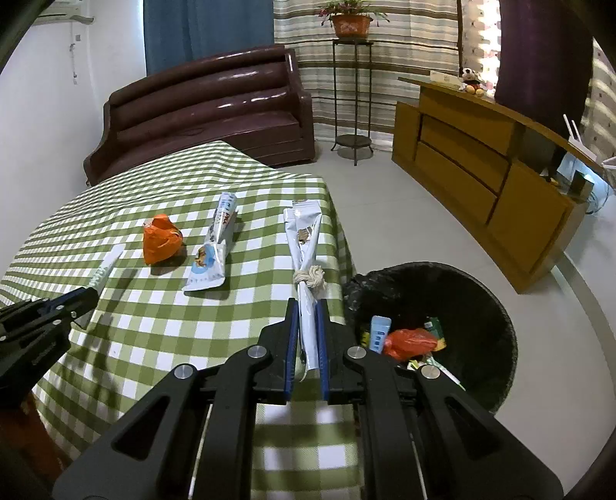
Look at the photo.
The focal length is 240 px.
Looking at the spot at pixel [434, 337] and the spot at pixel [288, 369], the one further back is the spot at pixel [434, 337].
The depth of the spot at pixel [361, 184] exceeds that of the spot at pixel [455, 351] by 1.159 m.
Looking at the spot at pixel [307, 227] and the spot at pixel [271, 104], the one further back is the spot at pixel [271, 104].
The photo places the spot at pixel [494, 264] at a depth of 0.873 m.
